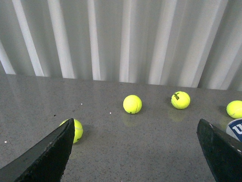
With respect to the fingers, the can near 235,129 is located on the right.
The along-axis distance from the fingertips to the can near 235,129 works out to 210mm.
